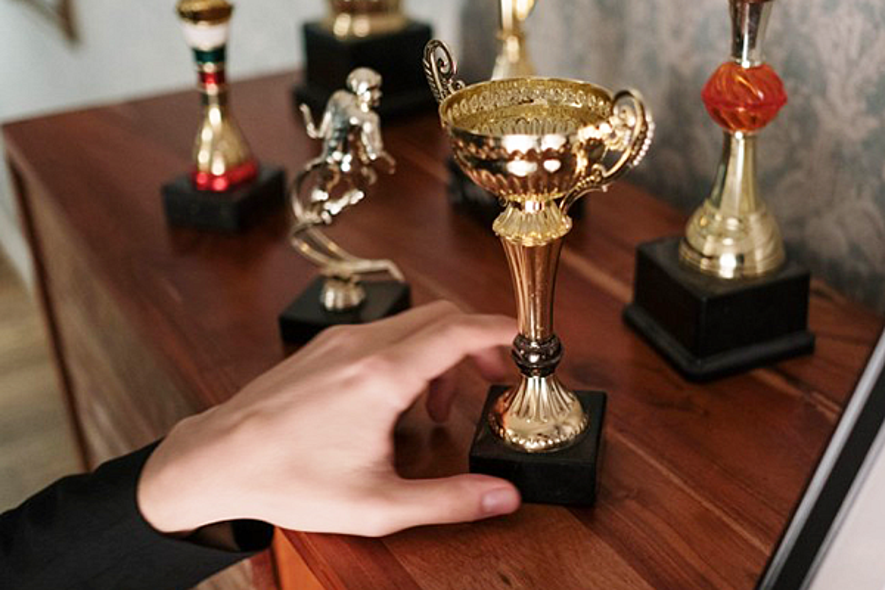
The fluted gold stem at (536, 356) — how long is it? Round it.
I'd say 10 cm.
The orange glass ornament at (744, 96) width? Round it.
I'd estimate 4 cm.
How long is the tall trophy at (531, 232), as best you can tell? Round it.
My estimate is 18 cm.
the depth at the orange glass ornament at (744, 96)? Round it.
76 cm from the camera.
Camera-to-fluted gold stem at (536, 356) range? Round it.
70 cm or so.
